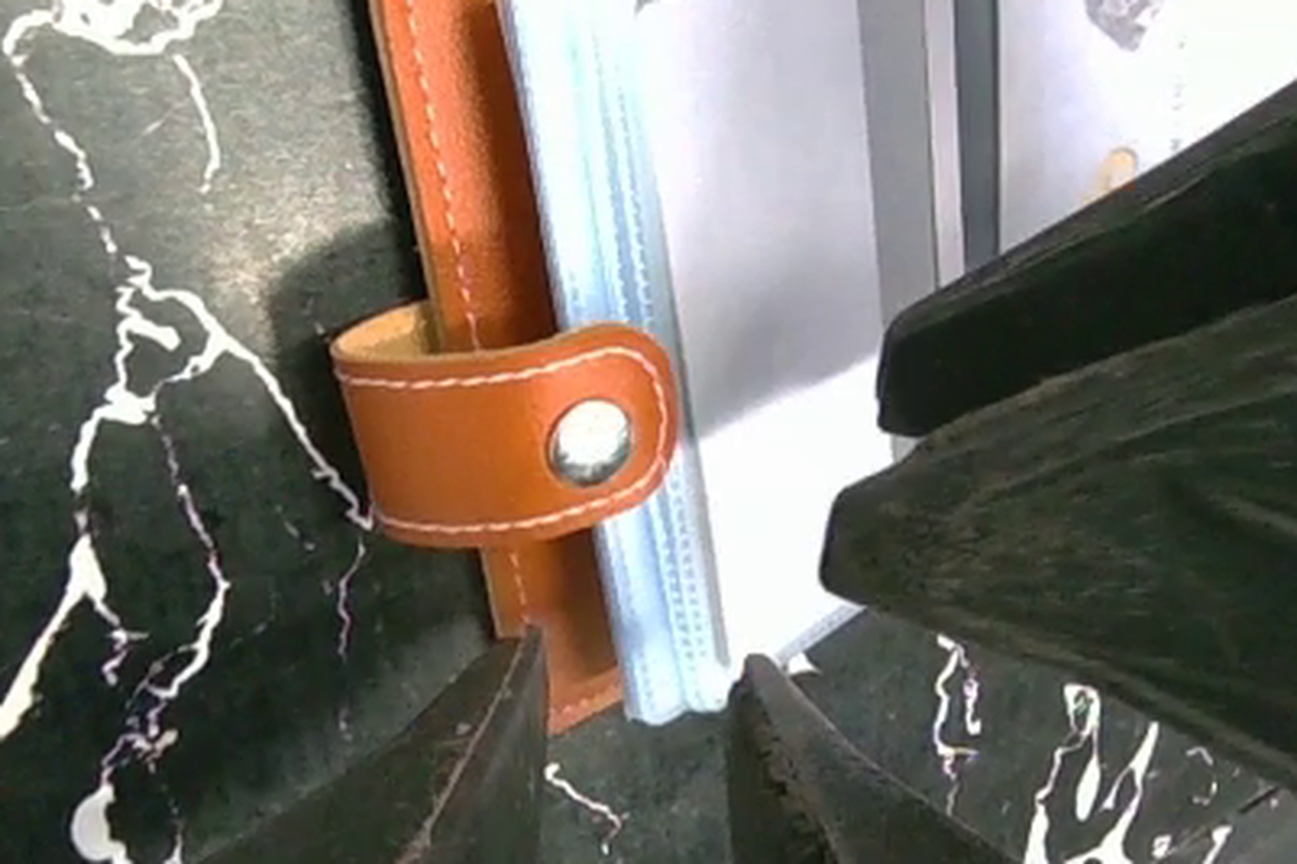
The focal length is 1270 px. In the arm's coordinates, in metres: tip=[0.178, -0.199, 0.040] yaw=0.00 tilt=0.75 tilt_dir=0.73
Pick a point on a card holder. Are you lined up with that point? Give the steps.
Card holder: at (464, 386)
Going straight down, the gripper lands at: (539, 601)
Offset right in the picture ≈ -0.016 m
Offset up in the picture ≈ 0.037 m
Picture right, in the arm's axes = (cos(yaw), sin(yaw)) = (cos(0.00), sin(0.00)) = (1.000, 0.000)
Picture up, in the arm's axes = (-sin(yaw), cos(yaw)) = (0.000, 1.000)
Move = offset right × picture right + offset up × picture up = -0.016 × (1.000, 0.000) + 0.037 × (0.000, 1.000) = (-0.016, 0.037) m
Target = tip + move = (0.178, -0.199) + (-0.016, 0.037) = (0.162, -0.162) m
Length of the move = √((-0.016)² + 0.037²) = 0.040 m
Lined up (within 0.02 m)? 0.040 ≥ 0.02, so no
